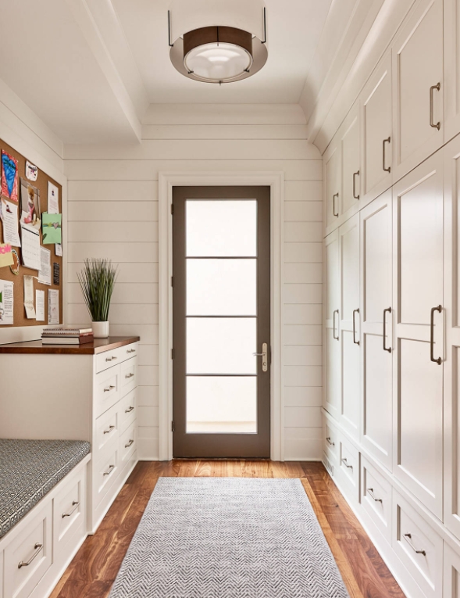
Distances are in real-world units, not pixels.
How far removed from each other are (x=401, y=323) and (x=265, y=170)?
78.7 inches

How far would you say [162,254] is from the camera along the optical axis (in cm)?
359

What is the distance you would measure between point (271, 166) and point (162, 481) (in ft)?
8.00

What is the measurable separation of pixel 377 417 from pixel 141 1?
7.90 feet

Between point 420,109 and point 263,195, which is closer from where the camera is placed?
point 420,109

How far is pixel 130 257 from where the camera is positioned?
362 centimetres

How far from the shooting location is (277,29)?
105 inches

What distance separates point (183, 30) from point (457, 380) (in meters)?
1.90

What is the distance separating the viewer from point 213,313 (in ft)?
12.0

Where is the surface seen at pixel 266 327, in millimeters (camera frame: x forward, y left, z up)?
(3656, -288, -226)

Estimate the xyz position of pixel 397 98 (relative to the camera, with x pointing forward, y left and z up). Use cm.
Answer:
(203, -73, 87)

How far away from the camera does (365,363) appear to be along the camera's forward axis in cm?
254

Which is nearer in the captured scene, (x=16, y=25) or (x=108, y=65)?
(x=16, y=25)

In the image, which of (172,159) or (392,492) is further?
(172,159)

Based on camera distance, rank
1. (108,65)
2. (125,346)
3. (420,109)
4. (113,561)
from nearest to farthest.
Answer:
(420,109), (113,561), (108,65), (125,346)

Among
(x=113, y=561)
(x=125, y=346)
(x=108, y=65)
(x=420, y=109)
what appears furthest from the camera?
(x=125, y=346)

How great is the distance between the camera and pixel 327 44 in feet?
8.82

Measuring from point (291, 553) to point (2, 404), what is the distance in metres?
1.62

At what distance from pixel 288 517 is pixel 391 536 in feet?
2.19

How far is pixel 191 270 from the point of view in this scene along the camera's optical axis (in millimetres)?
3670

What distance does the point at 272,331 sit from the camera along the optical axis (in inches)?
143

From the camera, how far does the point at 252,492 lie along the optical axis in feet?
9.72

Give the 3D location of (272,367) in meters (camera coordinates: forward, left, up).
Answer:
(3.61, -0.33, -0.53)
